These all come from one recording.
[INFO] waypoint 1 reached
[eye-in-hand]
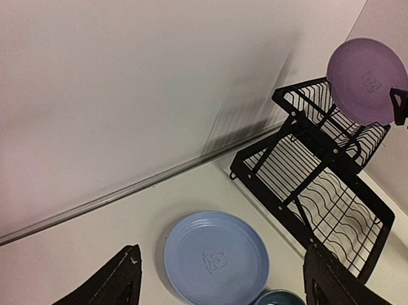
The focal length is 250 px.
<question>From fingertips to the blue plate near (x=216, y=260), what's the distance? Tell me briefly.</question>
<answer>Approximately 38.5 centimetres.</answer>
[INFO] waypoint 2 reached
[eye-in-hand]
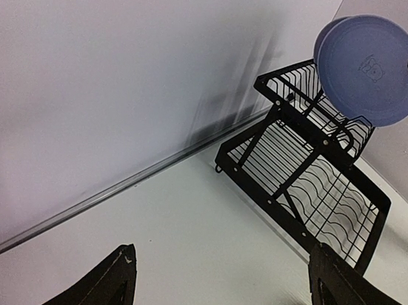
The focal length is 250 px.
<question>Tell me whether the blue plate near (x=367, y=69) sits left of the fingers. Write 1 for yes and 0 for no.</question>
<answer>0</answer>
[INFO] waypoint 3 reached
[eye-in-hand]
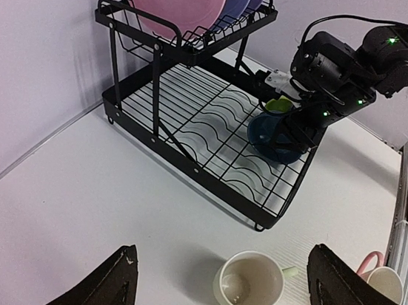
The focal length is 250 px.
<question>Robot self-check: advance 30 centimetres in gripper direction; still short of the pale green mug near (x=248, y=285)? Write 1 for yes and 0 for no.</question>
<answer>0</answer>
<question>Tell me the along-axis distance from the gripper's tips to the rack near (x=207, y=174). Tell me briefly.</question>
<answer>Still 26.5 centimetres.</answer>
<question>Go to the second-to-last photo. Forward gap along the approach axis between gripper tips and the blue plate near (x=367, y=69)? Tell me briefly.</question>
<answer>About 33.2 centimetres, forward only.</answer>
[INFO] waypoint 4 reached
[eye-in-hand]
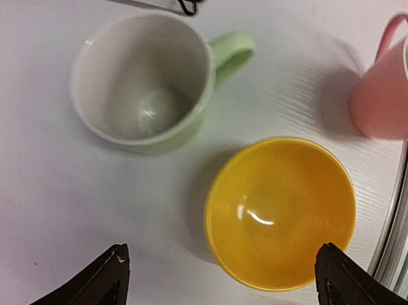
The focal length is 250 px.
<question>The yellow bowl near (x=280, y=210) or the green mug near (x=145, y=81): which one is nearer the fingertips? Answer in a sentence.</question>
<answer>That's the yellow bowl.</answer>
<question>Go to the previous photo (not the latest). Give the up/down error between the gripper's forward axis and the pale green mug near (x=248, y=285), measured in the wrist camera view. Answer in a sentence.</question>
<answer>That's 27.2 centimetres down, gripper frame.</answer>
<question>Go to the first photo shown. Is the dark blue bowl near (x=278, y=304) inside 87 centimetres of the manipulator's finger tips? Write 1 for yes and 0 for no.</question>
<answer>1</answer>
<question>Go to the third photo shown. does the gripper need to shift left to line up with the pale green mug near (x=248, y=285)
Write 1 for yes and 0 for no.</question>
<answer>0</answer>
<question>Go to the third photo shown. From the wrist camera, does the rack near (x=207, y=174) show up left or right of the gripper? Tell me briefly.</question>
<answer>Easy: left.</answer>
